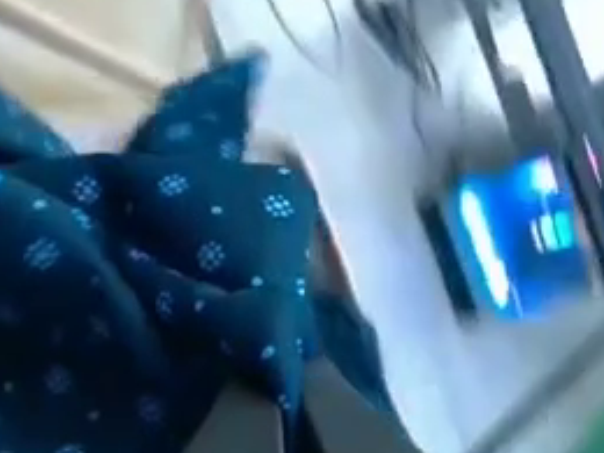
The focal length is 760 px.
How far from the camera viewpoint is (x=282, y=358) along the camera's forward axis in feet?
0.32

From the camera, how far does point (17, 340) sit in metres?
0.12

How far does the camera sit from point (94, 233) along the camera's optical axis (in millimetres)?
115

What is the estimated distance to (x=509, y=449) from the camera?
2.74m

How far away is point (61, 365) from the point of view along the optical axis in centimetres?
11.8

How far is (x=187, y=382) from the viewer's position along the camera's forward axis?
110mm

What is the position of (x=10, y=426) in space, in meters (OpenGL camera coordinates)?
(-0.049, -0.033, -0.118)

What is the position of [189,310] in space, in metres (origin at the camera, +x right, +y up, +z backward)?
(-0.017, -0.012, -0.108)

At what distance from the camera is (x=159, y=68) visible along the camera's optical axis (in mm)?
313

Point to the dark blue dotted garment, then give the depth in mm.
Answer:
(131, 351), 112 mm

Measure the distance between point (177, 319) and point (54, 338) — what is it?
23 millimetres

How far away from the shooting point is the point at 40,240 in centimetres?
11.1
